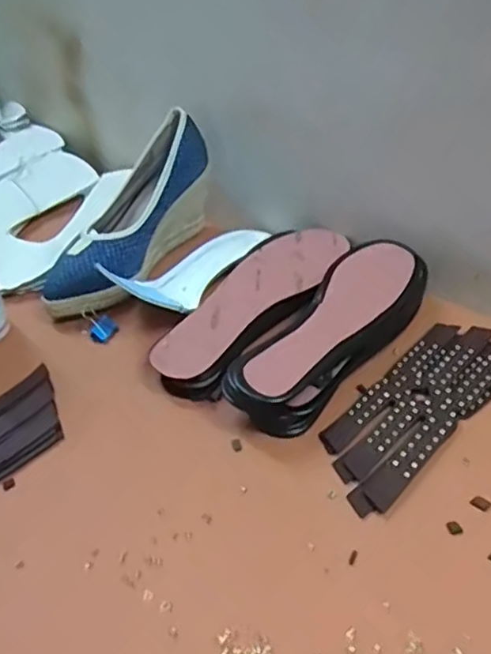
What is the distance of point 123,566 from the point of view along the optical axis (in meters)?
0.403

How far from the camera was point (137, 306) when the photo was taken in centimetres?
61.8

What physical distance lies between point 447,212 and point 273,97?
20.2 cm

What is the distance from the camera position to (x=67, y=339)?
0.581 m

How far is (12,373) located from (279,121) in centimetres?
35.7

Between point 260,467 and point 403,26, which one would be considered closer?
point 260,467

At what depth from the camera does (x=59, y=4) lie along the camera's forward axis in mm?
706

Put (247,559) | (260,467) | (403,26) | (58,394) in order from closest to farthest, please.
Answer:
(247,559), (260,467), (58,394), (403,26)

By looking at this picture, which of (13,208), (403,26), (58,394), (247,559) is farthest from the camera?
(13,208)

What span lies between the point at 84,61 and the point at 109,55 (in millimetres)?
30

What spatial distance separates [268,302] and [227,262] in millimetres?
86

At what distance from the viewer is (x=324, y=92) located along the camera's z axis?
61.7cm

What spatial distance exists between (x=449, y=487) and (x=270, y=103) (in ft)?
1.332

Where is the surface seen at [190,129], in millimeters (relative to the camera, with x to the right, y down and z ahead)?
(-56, -197, 635)

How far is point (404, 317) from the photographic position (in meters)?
0.545

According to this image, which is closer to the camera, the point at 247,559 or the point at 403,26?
the point at 247,559

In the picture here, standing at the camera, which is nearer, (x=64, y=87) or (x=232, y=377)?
(x=232, y=377)

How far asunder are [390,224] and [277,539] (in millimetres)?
346

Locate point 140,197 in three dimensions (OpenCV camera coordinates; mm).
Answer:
(-110, -135, 659)

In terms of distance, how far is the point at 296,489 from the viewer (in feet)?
1.454

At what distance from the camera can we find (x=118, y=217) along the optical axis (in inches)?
25.73

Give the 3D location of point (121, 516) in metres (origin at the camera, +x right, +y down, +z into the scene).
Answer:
(-0.086, 0.132, 0.429)

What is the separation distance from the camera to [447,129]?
0.593m
